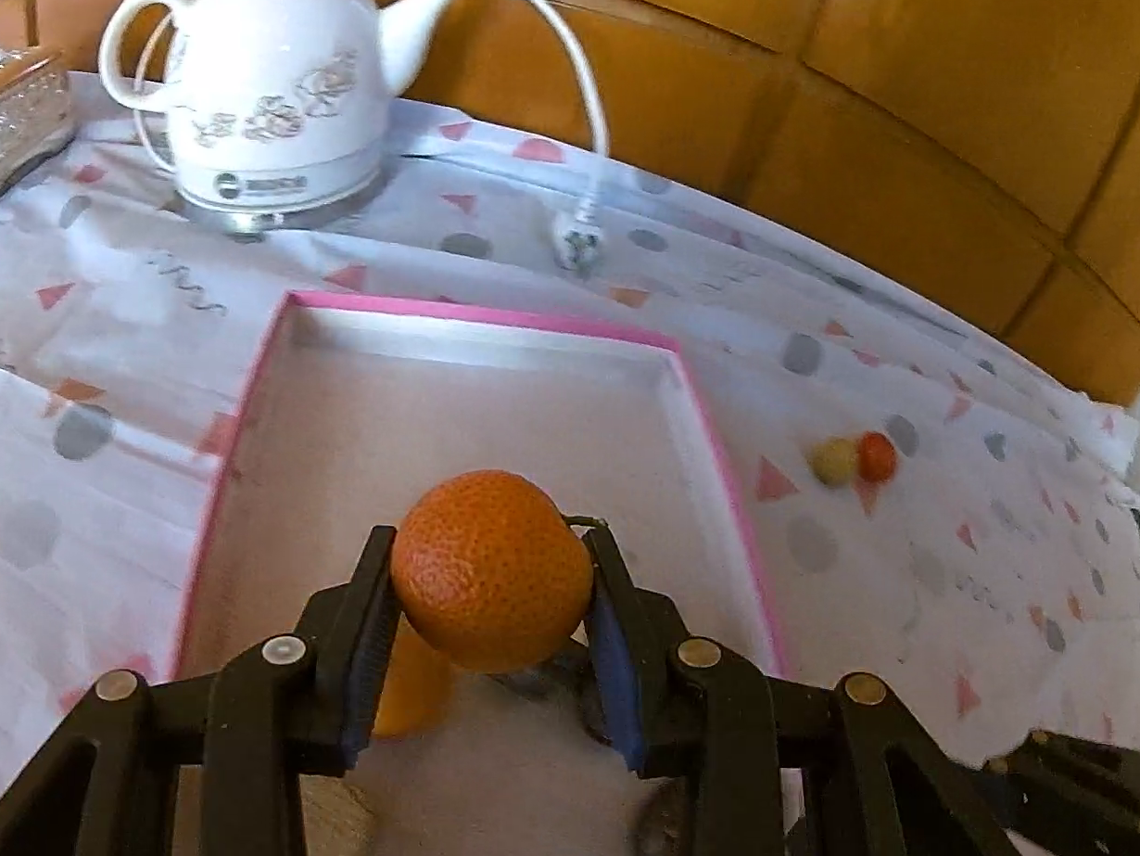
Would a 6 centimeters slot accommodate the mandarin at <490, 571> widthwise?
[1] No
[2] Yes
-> 2
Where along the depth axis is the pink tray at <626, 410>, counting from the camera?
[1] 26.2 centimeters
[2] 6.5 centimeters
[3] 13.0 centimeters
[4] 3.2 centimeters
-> 1
